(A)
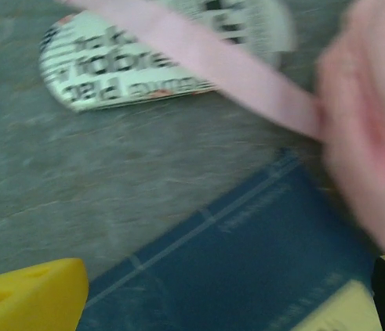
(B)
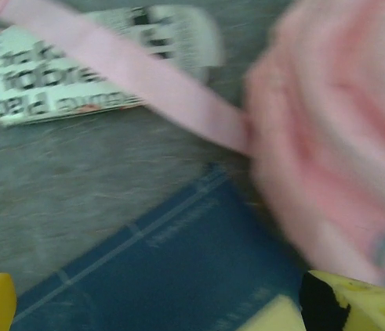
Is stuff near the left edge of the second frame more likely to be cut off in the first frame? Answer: no
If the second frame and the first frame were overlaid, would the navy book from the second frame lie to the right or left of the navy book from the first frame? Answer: left
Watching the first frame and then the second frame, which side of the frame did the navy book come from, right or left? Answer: right
